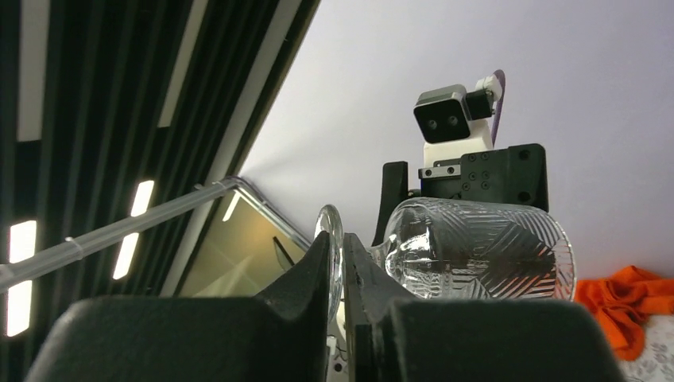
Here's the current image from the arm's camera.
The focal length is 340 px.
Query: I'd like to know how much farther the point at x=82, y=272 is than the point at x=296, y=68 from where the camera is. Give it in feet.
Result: 5.8 feet.
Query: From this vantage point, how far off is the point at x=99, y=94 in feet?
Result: 5.9 feet.
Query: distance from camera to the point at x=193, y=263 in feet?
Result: 12.7 feet.
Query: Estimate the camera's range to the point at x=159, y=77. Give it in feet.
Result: 6.6 feet.
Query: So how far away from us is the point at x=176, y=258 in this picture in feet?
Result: 12.5 feet.
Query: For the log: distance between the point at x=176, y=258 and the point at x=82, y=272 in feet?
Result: 3.9 feet.
